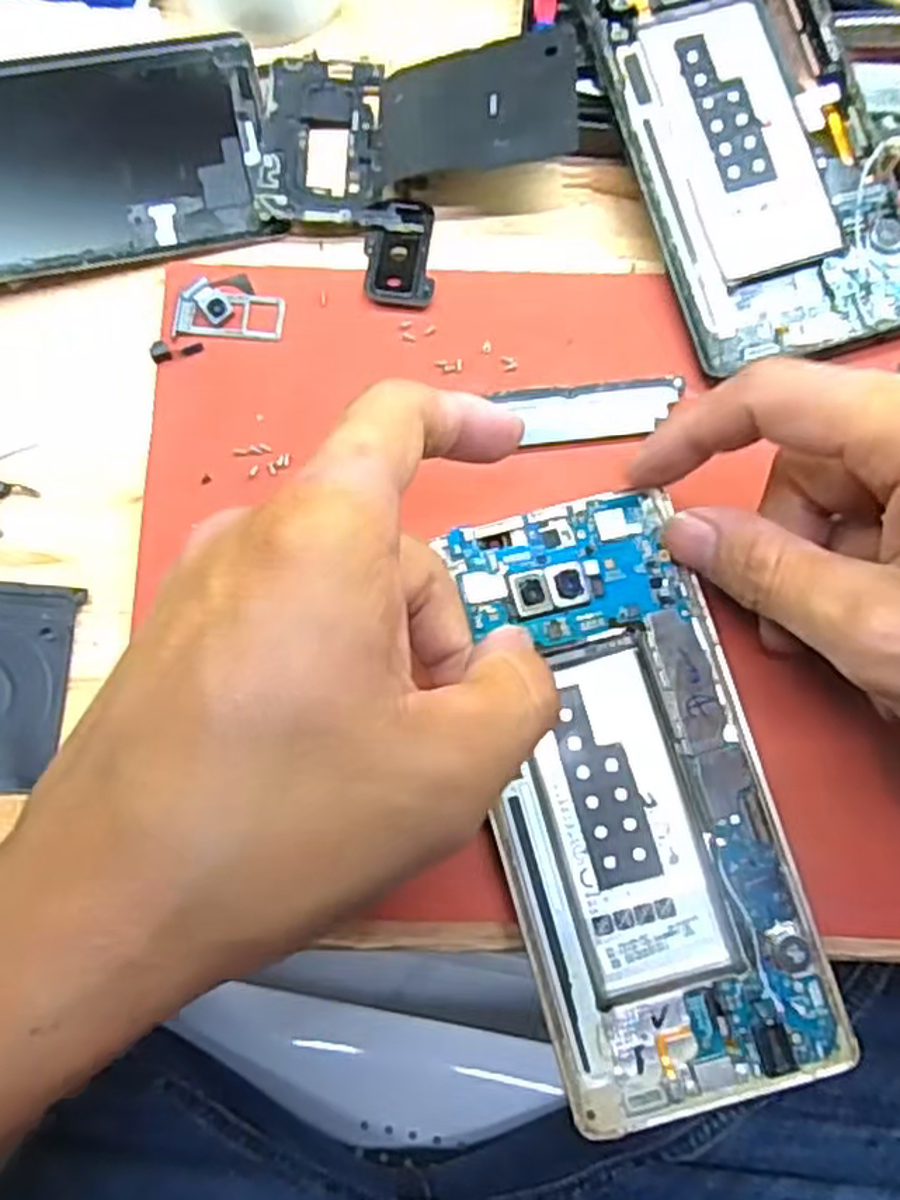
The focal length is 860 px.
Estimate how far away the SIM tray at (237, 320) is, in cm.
26.7
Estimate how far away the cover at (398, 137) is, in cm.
27.5
